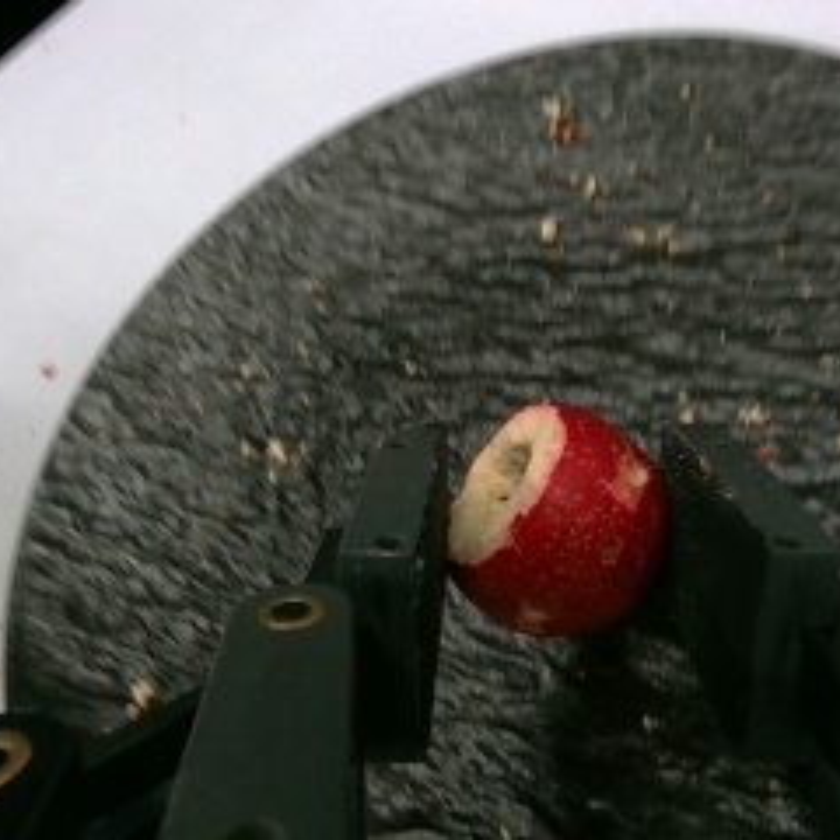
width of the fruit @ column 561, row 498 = 2.5 cm
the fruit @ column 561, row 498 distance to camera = 8.6 cm
